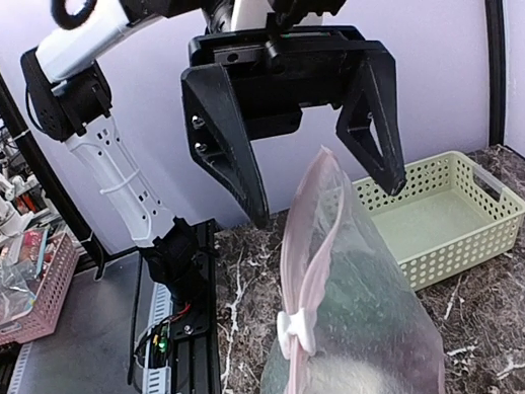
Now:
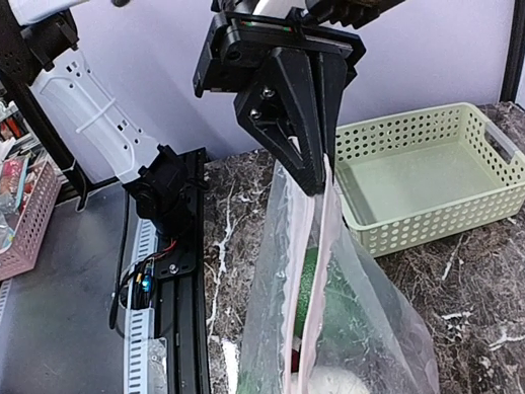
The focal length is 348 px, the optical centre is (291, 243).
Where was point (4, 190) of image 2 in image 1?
[25, 258]
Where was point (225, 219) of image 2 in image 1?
[236, 282]
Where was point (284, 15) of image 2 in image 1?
moved
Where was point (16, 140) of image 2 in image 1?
[34, 214]
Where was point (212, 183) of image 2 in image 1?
[222, 251]
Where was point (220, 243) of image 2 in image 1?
[232, 305]
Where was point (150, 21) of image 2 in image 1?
[157, 101]
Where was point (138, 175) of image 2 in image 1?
[152, 244]
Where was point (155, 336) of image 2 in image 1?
[172, 392]
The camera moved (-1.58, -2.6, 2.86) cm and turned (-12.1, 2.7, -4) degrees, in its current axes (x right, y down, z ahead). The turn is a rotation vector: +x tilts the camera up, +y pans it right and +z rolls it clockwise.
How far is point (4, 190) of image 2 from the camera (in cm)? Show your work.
Same point in image 1: (25, 258)
Lens distortion: too large to triangulate
Depth ≈ 56.0 cm
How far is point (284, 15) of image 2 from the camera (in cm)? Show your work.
Same point in image 1: it moved, so can't triangulate
Depth ≈ 16.9 cm
